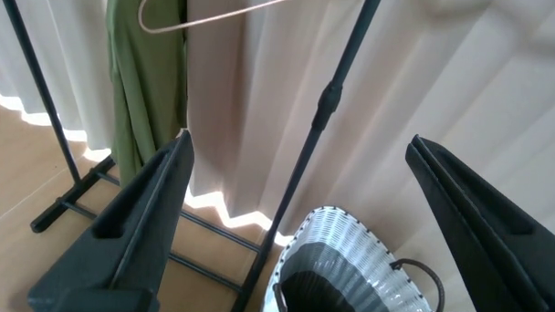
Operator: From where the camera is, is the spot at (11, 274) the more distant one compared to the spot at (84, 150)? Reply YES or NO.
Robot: NO
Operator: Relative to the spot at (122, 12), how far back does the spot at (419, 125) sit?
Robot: 34.4 centimeters
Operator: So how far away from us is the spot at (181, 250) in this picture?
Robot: 107.7 centimeters
